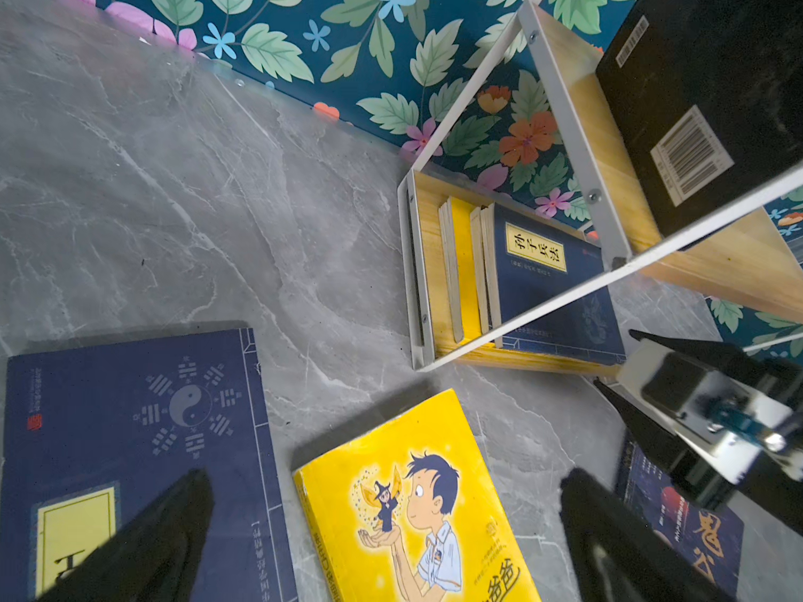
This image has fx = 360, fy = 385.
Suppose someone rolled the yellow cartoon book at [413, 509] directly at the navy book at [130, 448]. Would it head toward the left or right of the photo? Left
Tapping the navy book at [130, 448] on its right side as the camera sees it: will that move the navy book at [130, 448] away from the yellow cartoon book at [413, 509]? Yes
